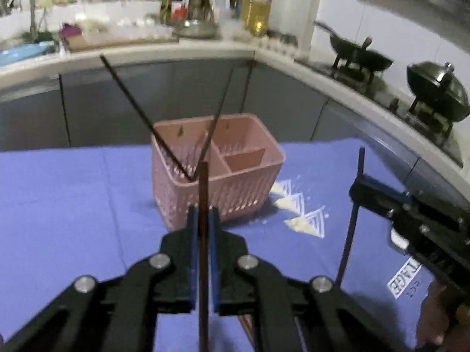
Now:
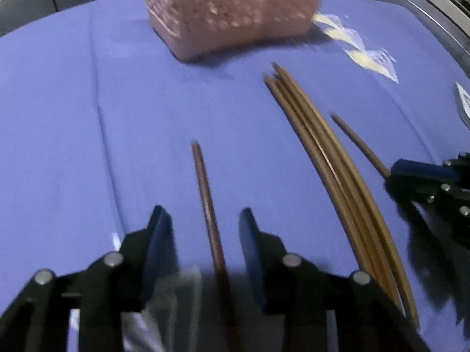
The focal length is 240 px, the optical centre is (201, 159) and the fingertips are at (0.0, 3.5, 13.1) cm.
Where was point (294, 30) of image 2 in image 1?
[250, 210]
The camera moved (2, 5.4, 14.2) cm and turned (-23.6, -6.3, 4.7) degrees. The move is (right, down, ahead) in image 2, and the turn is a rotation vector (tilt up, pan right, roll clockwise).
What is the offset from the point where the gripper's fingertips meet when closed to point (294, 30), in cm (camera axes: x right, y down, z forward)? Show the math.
Match in image 1: (250, 210)
Lens distortion: too large to triangulate
Estimated depth ≈ 20.2 cm
Right of the camera ≈ 9.4 cm
Down from the camera ≈ -12.9 cm
From the fingertips = (right, down, depth) - fingertips = (9.4, -12.9, 20.2) - (0.0, 3.5, 13.1) = (9.4, -16.4, 7.1) cm
Between the fingers? no
